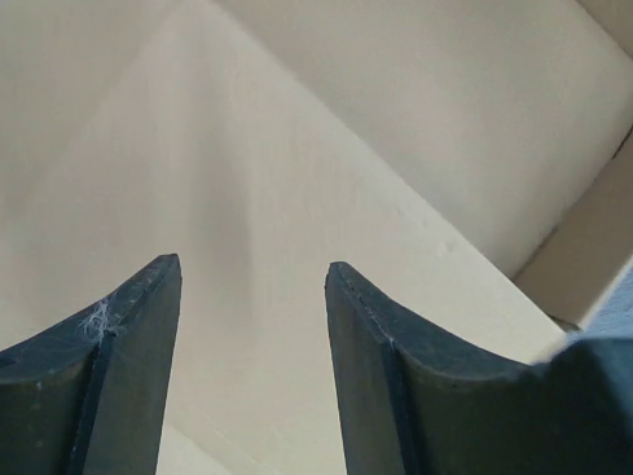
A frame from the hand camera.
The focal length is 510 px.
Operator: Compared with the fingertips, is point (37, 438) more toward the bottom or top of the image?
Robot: Point (37, 438) is nearer the bottom of the image than the fingertips.
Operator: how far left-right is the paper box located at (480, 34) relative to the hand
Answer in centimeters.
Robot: 14.1 cm right, more or less.
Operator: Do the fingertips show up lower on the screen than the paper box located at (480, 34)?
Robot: Yes.
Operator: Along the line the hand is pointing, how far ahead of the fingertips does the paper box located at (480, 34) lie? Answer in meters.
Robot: 0.198 m or so.
